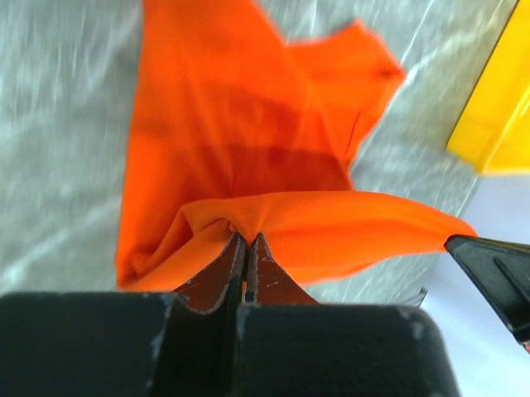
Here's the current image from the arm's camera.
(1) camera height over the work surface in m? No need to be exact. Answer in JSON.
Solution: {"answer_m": 0.21}
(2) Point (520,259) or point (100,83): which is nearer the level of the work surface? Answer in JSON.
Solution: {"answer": "point (100,83)"}
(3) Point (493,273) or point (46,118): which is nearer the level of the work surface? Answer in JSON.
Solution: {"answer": "point (46,118)"}
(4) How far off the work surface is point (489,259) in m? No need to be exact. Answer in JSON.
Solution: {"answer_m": 0.15}
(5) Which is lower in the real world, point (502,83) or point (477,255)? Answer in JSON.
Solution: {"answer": "point (502,83)"}
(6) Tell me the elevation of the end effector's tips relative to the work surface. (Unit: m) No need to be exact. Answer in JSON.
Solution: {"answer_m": 0.11}
